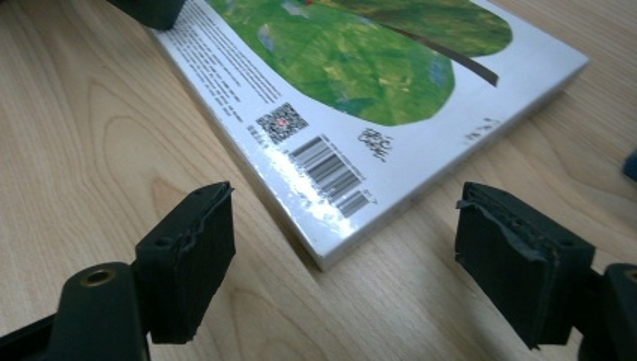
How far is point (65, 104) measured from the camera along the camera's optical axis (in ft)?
0.498

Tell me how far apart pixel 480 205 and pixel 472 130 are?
0.042 meters

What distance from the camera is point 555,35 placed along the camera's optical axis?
0.500ft

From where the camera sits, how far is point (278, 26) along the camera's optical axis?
0.146 meters

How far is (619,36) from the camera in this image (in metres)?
0.149

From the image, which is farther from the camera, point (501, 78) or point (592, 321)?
point (501, 78)

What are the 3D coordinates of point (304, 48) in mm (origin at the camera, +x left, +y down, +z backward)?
(6, -55, -137)

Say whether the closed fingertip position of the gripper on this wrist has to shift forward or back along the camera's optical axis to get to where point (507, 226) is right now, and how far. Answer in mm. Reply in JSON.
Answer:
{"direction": "back", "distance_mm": 40}

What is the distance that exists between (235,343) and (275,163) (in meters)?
0.058

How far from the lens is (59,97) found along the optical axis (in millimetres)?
154

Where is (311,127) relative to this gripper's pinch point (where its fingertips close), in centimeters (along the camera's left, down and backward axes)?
(1.1, -2.6, -0.5)

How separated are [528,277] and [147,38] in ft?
0.630

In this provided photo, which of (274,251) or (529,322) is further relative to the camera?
(274,251)

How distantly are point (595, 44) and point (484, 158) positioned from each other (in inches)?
3.38

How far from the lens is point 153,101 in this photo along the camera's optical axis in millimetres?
149

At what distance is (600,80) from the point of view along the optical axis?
13.9 cm

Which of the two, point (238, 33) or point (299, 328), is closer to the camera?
point (299, 328)

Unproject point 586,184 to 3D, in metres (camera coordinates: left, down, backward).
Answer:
(-0.098, 0.001, -0.117)

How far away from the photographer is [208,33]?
0.485 ft

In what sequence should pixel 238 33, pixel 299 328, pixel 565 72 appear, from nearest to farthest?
pixel 299 328, pixel 565 72, pixel 238 33

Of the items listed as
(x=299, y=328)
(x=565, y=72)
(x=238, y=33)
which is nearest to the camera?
(x=299, y=328)

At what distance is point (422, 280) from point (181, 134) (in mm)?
111

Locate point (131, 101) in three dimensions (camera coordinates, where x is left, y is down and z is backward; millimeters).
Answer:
(86, -36, -150)

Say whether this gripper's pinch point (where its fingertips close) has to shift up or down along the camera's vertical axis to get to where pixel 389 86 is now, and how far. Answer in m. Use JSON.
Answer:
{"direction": "up", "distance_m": 0.042}

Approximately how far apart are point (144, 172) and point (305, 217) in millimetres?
74

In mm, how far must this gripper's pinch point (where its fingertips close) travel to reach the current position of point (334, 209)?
11

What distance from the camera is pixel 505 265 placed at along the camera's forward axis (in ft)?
0.236
